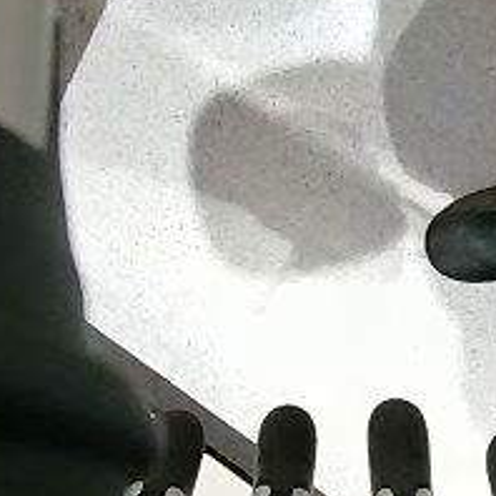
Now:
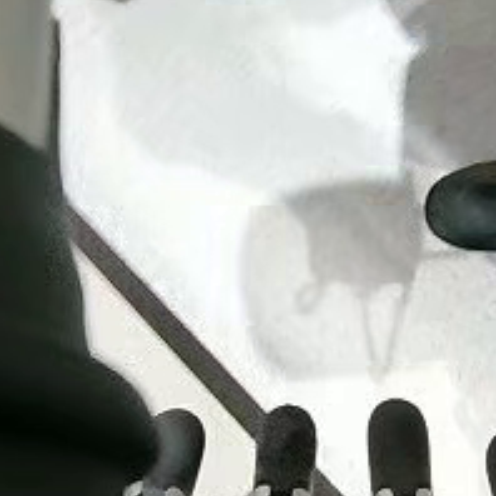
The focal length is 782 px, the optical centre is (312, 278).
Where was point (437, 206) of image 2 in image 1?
[438, 242]
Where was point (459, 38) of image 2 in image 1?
[435, 71]
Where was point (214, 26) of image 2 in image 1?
[176, 106]
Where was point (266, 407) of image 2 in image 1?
hidden
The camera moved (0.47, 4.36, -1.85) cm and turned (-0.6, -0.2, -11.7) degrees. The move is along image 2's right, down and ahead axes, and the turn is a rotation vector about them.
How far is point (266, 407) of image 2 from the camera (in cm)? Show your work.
Same point in image 1: hidden, so can't triangulate
Depth by eye ≈ 64.8 cm
